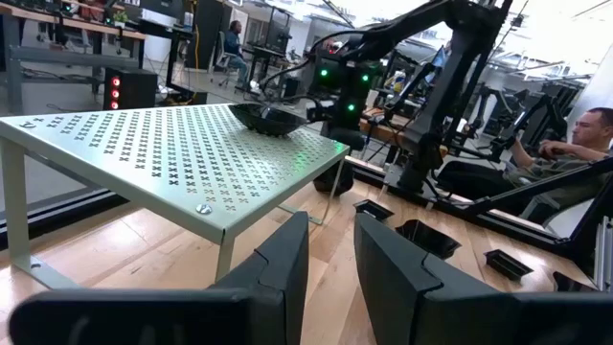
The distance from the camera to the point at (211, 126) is 36 cm.
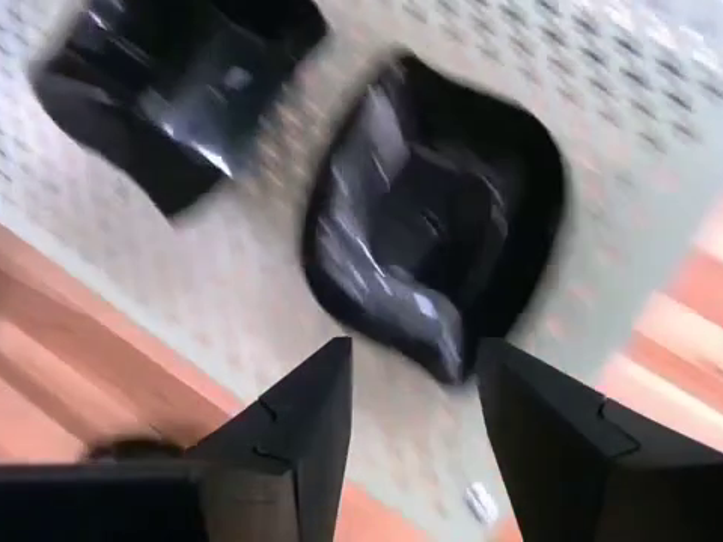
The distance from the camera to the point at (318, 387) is 8 cm.
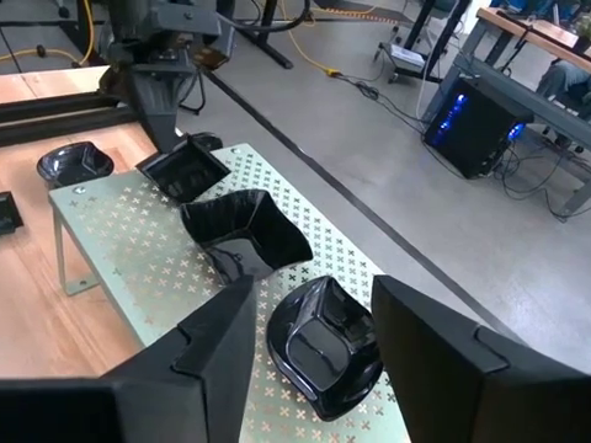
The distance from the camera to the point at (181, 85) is 37 cm.
